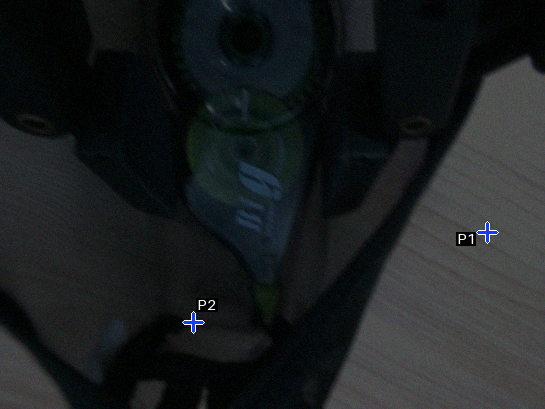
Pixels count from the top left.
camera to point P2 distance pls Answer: 162 mm
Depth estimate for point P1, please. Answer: 155 mm
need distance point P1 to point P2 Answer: 133 mm
